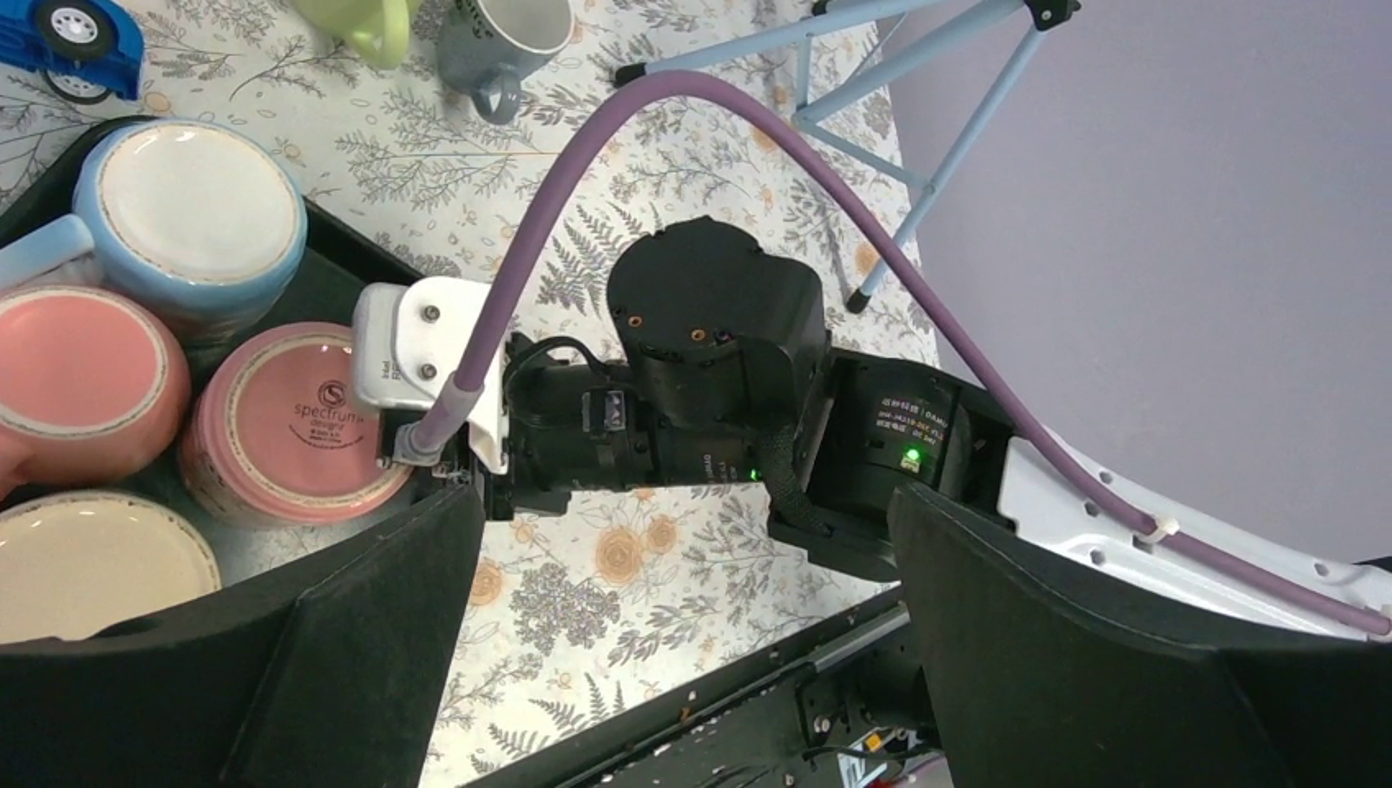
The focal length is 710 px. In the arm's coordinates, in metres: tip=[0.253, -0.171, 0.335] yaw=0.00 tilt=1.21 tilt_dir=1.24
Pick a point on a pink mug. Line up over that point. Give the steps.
Pink mug: at (278, 447)
Spot straight below the gripper: (313, 529)
Gap right in the picture ≈ -0.042 m
Gap up in the picture ≈ 0.029 m
Picture right, in the arm's axes = (cos(yaw), sin(yaw)) = (cos(0.00), sin(0.00)) = (1.000, 0.000)
Picture up, in the arm's axes = (-sin(yaw), cos(yaw)) = (0.000, 1.000)
Move = gap right × picture right + gap up × picture up = -0.042 × (1.000, 0.000) + 0.029 × (0.000, 1.000) = (-0.042, 0.029) m
Target = tip + move = (0.253, -0.171) + (-0.042, 0.029) = (0.211, -0.142) m
Length of the move = √((-0.042)² + 0.029²) = 0.051 m
Lined up before the move (within 0.02 m)? 0.051 ≥ 0.02, so no
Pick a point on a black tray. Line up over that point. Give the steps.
Black tray: at (345, 263)
Spot straight below the gripper: (313, 529)
Gap right in the picture ≈ -0.001 m
Gap up in the picture ≈ 0.155 m
Picture right, in the arm's axes = (cos(yaw), sin(yaw)) = (cos(0.00), sin(0.00)) = (1.000, 0.000)
Picture up, in the arm's axes = (-sin(yaw), cos(yaw)) = (0.000, 1.000)
Move = gap right × picture right + gap up × picture up = -0.001 × (1.000, 0.000) + 0.155 × (0.000, 1.000) = (-0.001, 0.155) m
Target = tip + move = (0.253, -0.171) + (-0.001, 0.155) = (0.252, -0.016) m
Length of the move = √((-0.001)² + 0.155²) = 0.155 m
Lined up before the move (within 0.02 m)? 0.155 ≥ 0.02, so no
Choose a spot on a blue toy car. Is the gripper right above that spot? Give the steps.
Blue toy car: at (69, 40)
Spot straight below the gripper: (313, 529)
Gap right in the picture ≈ -0.131 m
Gap up in the picture ≈ 0.206 m
Picture right, in the arm's axes = (cos(yaw), sin(yaw)) = (cos(0.00), sin(0.00)) = (1.000, 0.000)
Picture up, in the arm's axes = (-sin(yaw), cos(yaw)) = (0.000, 1.000)
Move = gap right × picture right + gap up × picture up = -0.131 × (1.000, 0.000) + 0.206 × (0.000, 1.000) = (-0.131, 0.206) m
Target = tip + move = (0.253, -0.171) + (-0.131, 0.206) = (0.122, 0.035) m
Length of the move = √((-0.131)² + 0.206²) = 0.244 m
Lined up (within 0.02 m)? 0.244 ≥ 0.02, so no
